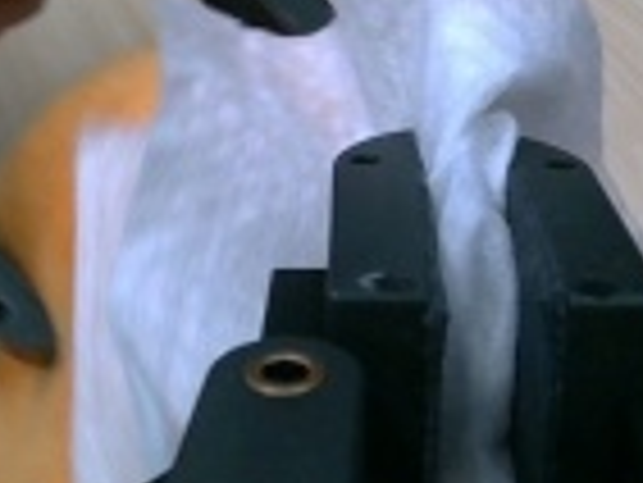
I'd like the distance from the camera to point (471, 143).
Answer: 10.3 centimetres
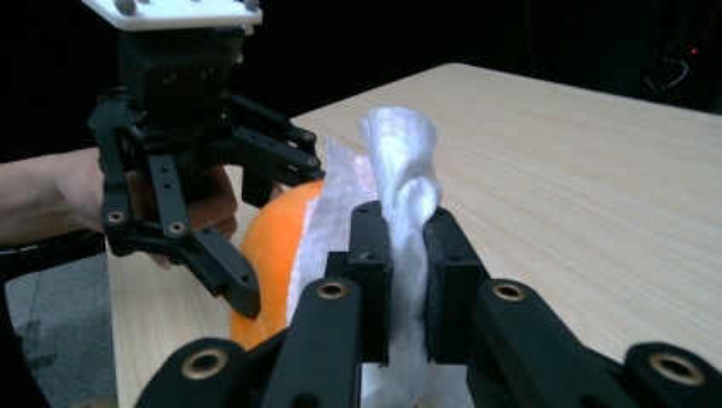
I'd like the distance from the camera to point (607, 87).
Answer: 145.6 centimetres
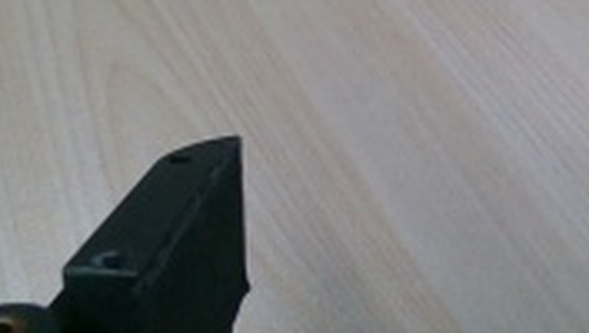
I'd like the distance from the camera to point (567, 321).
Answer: 13.5 centimetres
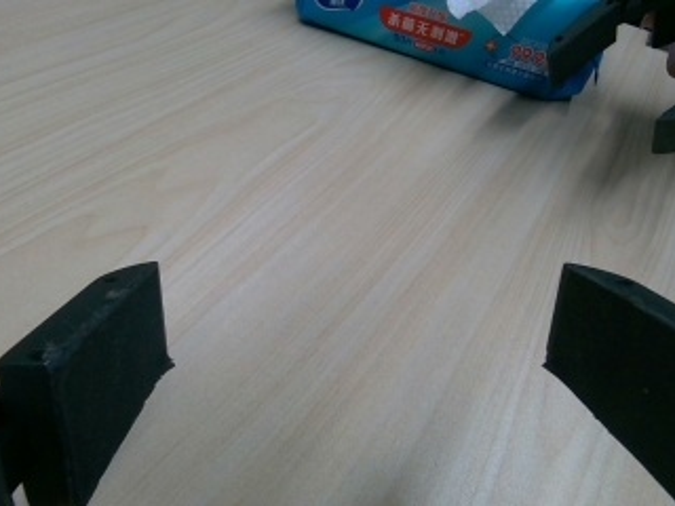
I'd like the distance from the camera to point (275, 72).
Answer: 28.0 centimetres
